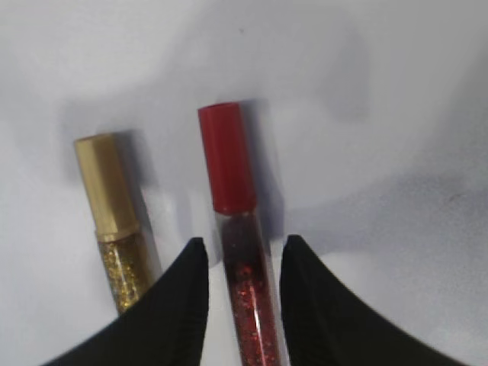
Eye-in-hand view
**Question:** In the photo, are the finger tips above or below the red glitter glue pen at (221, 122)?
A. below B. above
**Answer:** A.

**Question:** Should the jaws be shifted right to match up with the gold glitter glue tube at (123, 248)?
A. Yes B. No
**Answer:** B.

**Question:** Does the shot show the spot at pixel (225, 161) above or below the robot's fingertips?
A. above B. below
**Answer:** A.

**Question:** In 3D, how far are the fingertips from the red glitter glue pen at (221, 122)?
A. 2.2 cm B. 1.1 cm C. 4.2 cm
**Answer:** C.

